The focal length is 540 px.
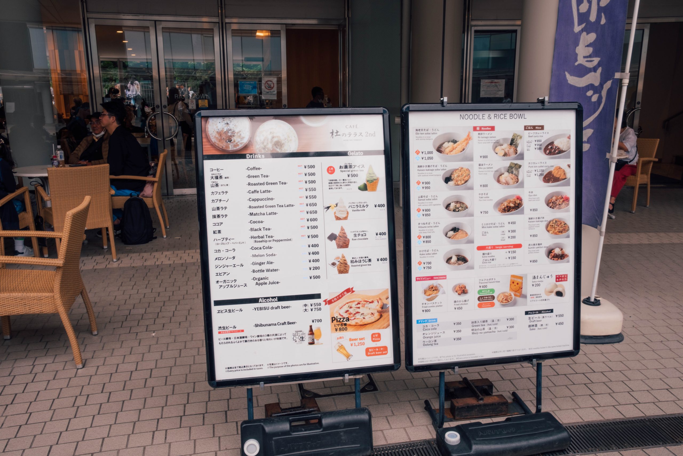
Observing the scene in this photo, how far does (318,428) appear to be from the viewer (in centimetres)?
247

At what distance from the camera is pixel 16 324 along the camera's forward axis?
4.05 metres

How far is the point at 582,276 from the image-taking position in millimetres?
4051

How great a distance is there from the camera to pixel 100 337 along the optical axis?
3814 millimetres

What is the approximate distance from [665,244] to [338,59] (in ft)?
20.6

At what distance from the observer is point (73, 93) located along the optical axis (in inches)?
331

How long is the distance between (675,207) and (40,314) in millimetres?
8568

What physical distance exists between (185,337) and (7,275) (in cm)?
126

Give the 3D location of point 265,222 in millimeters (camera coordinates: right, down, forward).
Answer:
(-344, -26, 2418)

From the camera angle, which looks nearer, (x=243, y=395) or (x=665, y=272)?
(x=243, y=395)

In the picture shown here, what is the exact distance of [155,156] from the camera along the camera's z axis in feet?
29.6

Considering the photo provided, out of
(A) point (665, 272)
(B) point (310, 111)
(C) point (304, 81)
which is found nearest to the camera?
(B) point (310, 111)

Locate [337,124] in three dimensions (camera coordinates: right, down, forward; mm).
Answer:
(-18, -471, 2439)

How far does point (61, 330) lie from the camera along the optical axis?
13.0 feet

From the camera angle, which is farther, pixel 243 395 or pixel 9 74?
pixel 9 74

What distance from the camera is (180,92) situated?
8930 mm

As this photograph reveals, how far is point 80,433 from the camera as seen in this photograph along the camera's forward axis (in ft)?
8.84

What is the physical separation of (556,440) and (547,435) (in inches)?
1.7

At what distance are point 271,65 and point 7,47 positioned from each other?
3.90 m

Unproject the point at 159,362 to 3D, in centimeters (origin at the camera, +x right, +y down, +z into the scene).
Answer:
(-117, 86, 345)

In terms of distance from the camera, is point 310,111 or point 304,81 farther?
point 304,81

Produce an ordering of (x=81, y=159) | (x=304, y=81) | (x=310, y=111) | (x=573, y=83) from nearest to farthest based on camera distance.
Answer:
(x=310, y=111) → (x=573, y=83) → (x=81, y=159) → (x=304, y=81)

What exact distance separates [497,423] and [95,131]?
6398 millimetres
